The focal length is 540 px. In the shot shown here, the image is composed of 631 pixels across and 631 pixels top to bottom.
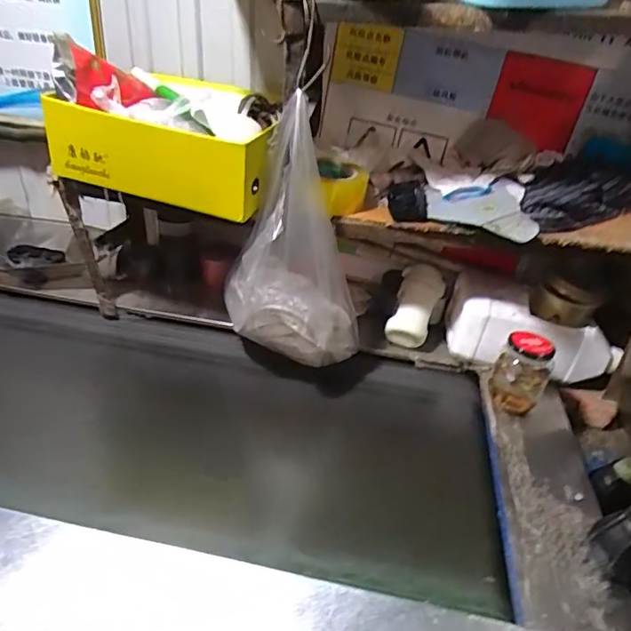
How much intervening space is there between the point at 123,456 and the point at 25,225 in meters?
0.632

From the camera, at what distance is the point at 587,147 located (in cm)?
97.8

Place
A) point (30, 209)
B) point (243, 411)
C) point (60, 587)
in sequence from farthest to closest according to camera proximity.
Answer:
point (30, 209), point (243, 411), point (60, 587)

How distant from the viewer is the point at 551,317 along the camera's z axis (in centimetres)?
93.5

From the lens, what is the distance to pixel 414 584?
61.4 cm

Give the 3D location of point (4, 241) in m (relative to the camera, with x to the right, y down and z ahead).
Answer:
(-0.681, -0.163, 1.182)

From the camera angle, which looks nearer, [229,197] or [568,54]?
[229,197]

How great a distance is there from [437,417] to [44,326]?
28.25 inches

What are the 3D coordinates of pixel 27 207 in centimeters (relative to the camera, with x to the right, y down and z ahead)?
(-63.2, -23.7, 118.2)

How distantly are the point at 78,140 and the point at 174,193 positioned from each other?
0.154 meters

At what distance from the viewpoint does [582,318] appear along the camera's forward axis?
93.3 cm

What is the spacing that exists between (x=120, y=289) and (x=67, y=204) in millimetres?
231

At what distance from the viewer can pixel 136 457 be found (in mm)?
853

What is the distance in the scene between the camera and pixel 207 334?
3.303 feet

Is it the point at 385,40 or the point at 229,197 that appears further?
the point at 385,40

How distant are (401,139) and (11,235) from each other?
859 millimetres

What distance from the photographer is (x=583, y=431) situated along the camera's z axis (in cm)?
95.1

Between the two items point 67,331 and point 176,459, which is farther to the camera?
point 67,331

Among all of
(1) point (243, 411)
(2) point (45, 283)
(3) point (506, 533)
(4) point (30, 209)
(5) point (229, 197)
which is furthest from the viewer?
(4) point (30, 209)

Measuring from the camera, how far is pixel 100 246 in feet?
3.150

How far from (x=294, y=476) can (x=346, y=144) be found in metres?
0.617

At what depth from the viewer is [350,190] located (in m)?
0.847

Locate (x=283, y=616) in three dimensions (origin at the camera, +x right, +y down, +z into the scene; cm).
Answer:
(-3.1, 29.9, 53.6)
